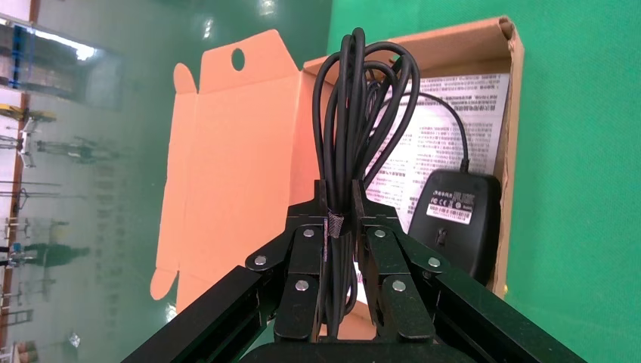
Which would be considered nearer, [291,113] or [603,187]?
[603,187]

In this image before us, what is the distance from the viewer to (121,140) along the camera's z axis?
60.0 cm

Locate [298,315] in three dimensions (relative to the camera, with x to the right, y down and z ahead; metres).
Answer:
(-0.006, 0.033, 0.084)

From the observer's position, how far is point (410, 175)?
10.88 inches

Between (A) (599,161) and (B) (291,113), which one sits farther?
(B) (291,113)

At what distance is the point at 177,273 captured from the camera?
1.352 ft

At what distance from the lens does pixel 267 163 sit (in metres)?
0.32

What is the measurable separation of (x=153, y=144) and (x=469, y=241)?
0.48 meters

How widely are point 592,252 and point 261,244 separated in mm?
258

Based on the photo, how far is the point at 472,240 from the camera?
0.21 m

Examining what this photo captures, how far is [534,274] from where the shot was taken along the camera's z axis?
0.22 metres

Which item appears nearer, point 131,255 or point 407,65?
point 407,65

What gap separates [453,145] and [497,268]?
9.7cm

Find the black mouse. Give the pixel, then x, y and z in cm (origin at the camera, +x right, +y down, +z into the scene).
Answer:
(454, 212), at (8.9, 1.8, 22.0)

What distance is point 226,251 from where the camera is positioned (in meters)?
0.35

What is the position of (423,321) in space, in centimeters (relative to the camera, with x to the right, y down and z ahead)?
(2.5, 3.4, 8.2)

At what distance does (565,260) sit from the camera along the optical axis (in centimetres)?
20.8

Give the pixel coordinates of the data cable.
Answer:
[354,114]

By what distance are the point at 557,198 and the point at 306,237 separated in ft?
0.60
